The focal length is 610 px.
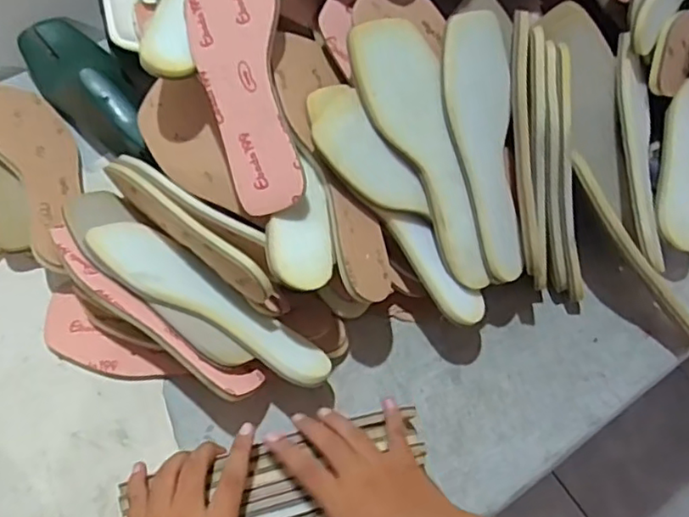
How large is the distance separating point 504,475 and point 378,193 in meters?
0.271

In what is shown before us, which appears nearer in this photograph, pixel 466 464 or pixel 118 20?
pixel 466 464

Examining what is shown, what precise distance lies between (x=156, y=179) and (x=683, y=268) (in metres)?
0.541

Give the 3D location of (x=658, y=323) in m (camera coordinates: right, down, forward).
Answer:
(0.317, 0.065, 0.595)

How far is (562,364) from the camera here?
0.584 m

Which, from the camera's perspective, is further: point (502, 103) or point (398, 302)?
point (398, 302)

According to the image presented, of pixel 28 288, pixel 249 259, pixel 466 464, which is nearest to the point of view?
pixel 249 259

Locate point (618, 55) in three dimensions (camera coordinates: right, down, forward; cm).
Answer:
(26.6, -19.7, 57.8)

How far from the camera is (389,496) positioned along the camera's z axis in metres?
0.431

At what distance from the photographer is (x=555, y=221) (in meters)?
0.556

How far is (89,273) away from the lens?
1.730 feet

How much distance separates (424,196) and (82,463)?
37.2 cm

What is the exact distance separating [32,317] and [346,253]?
0.313 m

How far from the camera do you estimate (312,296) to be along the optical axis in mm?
583

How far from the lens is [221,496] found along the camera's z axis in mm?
418

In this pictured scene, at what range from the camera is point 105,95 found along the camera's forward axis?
61.0 cm

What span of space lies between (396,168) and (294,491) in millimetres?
270

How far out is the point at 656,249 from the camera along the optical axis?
55.9 centimetres

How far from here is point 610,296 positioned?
2.023 feet

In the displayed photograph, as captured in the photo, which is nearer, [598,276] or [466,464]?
[466,464]

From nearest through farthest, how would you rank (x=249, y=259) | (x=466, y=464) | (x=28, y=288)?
(x=249, y=259), (x=466, y=464), (x=28, y=288)

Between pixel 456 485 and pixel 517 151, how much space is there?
0.980 feet

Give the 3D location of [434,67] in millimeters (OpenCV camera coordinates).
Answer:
(77, -161, 510)
